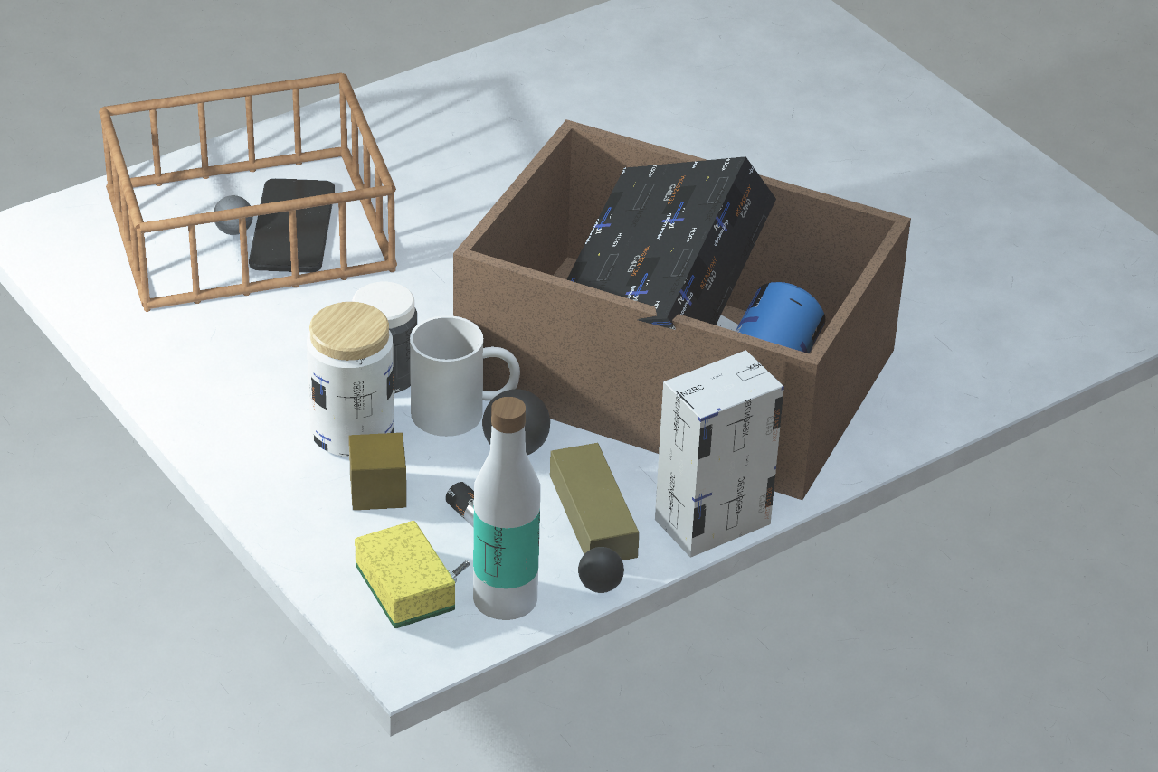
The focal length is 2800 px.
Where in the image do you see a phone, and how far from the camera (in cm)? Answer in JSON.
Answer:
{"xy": [277, 227], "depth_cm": 302.3}

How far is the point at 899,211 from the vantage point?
309.3cm

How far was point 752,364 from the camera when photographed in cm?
260.3

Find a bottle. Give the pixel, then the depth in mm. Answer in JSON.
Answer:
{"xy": [507, 520], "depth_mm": 2501}

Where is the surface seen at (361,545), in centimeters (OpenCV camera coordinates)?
(-20.2, 14.8, 259.9)

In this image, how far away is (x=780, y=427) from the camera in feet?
8.780

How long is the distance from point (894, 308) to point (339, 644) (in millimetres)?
690

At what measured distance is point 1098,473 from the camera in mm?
3844

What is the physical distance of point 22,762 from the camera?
11.080 ft

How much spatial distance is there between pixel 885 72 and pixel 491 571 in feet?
3.386

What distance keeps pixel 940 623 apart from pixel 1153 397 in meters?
0.583

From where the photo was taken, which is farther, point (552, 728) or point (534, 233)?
point (552, 728)

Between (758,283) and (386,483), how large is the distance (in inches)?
19.10

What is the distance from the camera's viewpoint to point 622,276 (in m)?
2.732

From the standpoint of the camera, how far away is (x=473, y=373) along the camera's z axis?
2742 mm

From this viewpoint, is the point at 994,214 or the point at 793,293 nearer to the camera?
the point at 793,293

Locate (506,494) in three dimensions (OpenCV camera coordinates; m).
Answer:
(-0.065, 0.096, 2.487)

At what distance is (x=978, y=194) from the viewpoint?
122.88 inches

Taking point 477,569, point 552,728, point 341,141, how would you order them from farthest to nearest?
1. point 552,728
2. point 341,141
3. point 477,569
